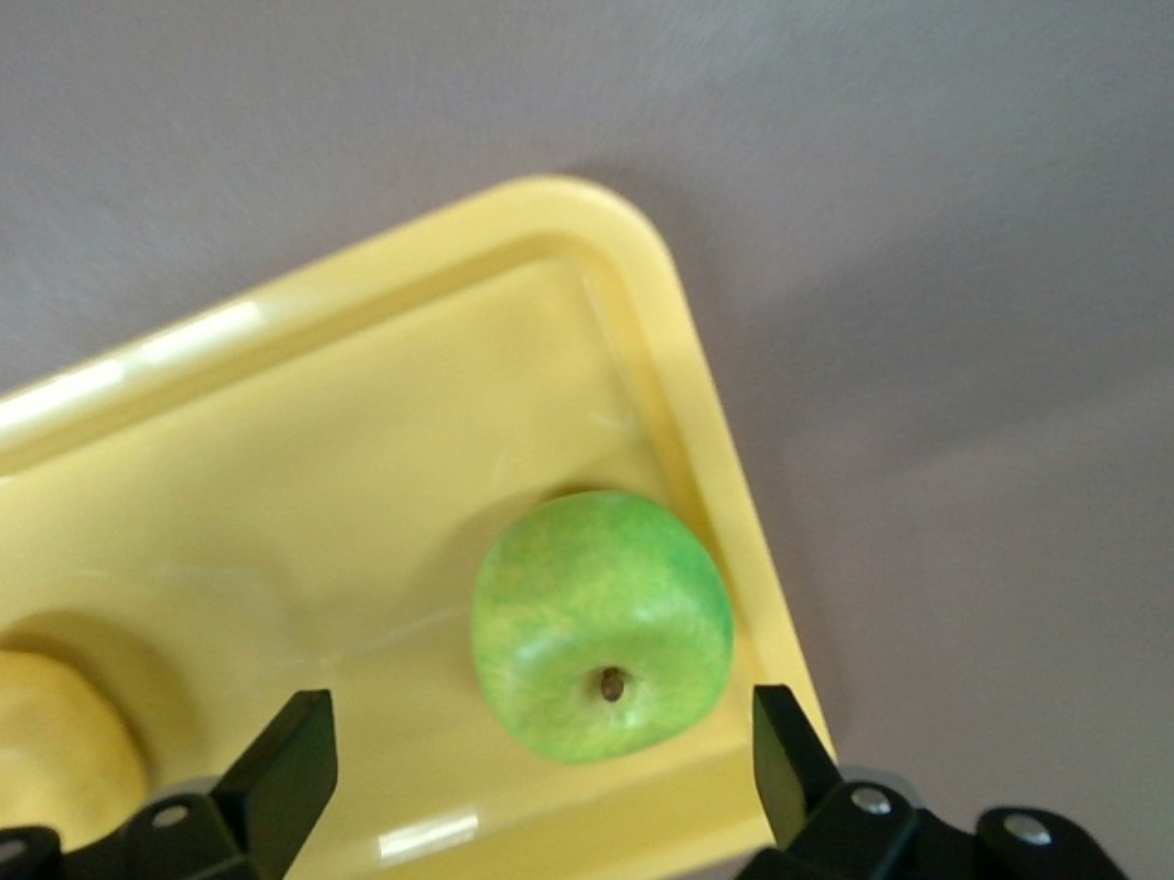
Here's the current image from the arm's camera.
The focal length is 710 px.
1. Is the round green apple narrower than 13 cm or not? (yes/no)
Yes.
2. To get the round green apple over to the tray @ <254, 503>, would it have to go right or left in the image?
Left.
